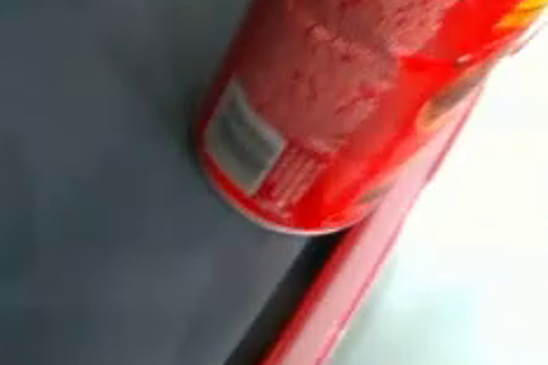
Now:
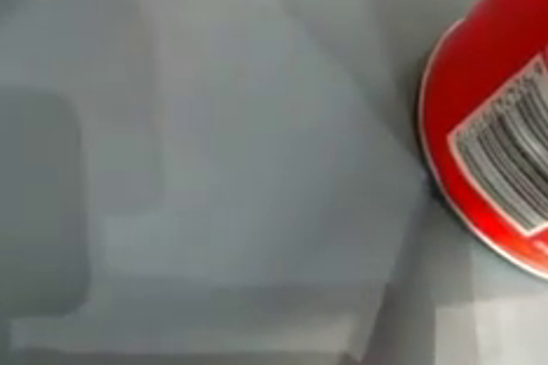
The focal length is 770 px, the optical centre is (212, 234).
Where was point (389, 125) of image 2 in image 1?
[176, 130]
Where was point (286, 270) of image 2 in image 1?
[99, 212]
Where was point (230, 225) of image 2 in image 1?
[65, 184]
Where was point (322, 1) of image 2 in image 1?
[138, 52]
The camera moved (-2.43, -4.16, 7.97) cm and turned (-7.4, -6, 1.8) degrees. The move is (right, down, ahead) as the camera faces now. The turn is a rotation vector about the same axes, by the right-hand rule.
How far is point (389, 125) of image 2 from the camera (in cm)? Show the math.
Same point in image 1: (176, 130)
Lens distortion: small
With the camera's turn undone = (176, 130) rotated by (7.4, 6, -1.8) degrees = (252, 26)
Shift in x = 252 − 389 = -137 px
Pixels from centre = 252 − 212 = 40 px
Depth = (focal length × move right − pixels from centre × move ahead) ÷ shift = (770 × (-2.43) − 40 × 7.97) ÷ (-137) = (-1871.1 − 318.8) ÷ (-137) = -2189.9 ÷ (-137) = 16.0 cm
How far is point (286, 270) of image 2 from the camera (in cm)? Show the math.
Same point in image 1: (99, 212)
Lens distortion: small
With the camera's turn undone = (99, 212) rotated by (7.4, 6, -1.8) degrees = (177, 115)
Shift in y = 115 − 270 = -155 px
Pixels from centre = 115 − 234 = -119 px
Depth = (focal length × move down − pixels from centre × move ahead) ÷ shift = (770 × (-4.16) − (-119) × 7.97) ÷ (-155) = (-3203.2 − (-948.43)) ÷ (-155) = -2254.77 ÷ (-155) = 14.5 cm
